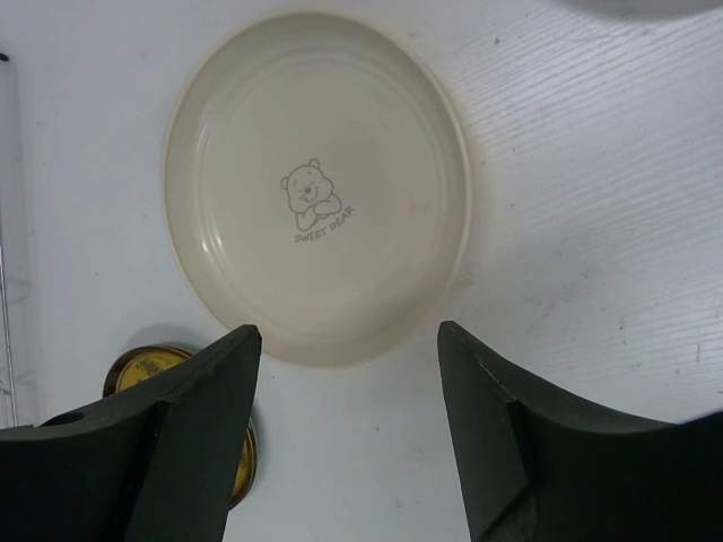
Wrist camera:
[INFO] camera range to the dark plate at <138, 364>: 36.2 centimetres.
[INFO] farther item, the cream plate at <316, 186> vs the point at <114, 382>: The point at <114, 382>.
[INFO] sensor-to-point at <359, 184> distance: 26.8 centimetres.
[INFO] Euclidean distance the dark plate at <138, 364> to the point at <114, 382>: 3.1 centimetres.
[INFO] further back: the point at <193, 455> or the point at <624, 250>: The point at <624, 250>.
